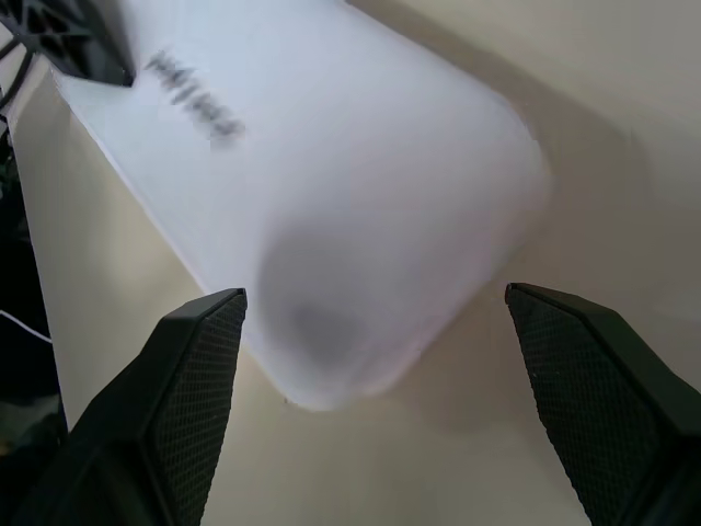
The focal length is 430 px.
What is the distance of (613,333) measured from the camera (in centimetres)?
6.9

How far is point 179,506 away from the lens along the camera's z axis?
0.209 ft

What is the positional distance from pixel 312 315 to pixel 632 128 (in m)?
0.09

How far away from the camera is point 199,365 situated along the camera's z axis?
7.1 centimetres

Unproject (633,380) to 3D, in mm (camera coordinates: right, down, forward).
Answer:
(41, 17, 61)

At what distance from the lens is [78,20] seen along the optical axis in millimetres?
144

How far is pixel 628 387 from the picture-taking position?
6.1cm

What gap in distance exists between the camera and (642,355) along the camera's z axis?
0.213 feet

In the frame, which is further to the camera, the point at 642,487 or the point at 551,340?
the point at 551,340

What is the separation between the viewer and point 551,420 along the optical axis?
0.265 feet

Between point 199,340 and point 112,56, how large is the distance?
0.12 metres

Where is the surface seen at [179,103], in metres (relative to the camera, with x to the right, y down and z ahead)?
(-0.055, -0.052, 0.141)

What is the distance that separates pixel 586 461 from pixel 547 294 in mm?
31

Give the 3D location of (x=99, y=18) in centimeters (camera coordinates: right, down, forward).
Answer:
(-8.5, -8.4, 14.7)

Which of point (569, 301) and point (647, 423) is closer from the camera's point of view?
point (647, 423)

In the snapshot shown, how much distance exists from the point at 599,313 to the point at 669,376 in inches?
0.56

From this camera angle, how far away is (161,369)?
6.3cm

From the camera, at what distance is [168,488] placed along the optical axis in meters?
0.06

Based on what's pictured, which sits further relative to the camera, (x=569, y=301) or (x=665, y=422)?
(x=569, y=301)

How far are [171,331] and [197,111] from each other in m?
0.09

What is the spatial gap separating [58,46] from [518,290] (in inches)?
6.65
